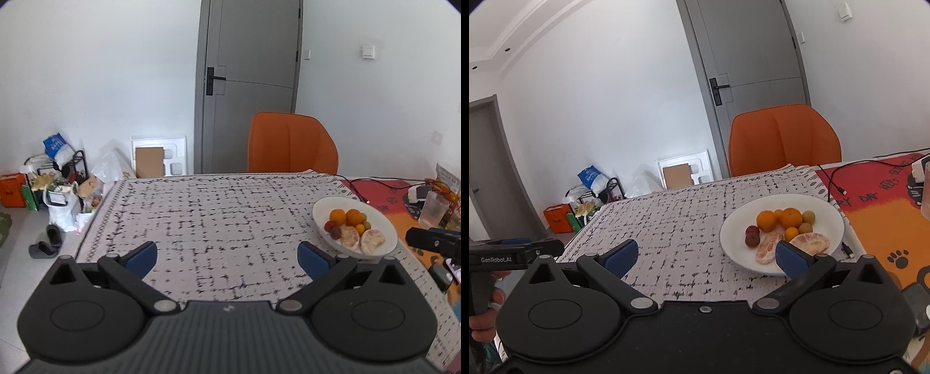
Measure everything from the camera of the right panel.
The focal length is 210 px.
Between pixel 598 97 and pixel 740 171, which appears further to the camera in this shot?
pixel 598 97

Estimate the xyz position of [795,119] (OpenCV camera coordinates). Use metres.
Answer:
(0.375, -0.298, 0.812)

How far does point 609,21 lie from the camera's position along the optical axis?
1.364 meters

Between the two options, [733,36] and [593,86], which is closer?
[733,36]

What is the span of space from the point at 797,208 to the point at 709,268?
0.197m

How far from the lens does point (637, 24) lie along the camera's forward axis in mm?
1383

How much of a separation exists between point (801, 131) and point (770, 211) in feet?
1.962

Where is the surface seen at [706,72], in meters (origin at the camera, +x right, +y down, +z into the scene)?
(0.006, -0.951, 1.558)

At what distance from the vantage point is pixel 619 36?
143.5cm

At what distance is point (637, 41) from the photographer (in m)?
1.460

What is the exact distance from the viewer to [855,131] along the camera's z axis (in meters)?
0.978

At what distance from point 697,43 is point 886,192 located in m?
1.685

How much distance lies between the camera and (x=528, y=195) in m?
2.081

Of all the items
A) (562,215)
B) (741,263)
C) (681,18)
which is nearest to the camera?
(741,263)

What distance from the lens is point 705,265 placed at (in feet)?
1.117

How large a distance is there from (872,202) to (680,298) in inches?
16.64

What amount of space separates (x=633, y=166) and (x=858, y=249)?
1.970m

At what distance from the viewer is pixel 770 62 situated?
1466 millimetres

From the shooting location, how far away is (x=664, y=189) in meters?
1.948

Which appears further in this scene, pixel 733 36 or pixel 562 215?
pixel 562 215

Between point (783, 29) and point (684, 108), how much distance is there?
1114mm

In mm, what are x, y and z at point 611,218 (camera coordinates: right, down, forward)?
(-282, 84, 595)

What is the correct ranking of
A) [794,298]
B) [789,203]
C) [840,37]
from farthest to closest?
[840,37] → [789,203] → [794,298]
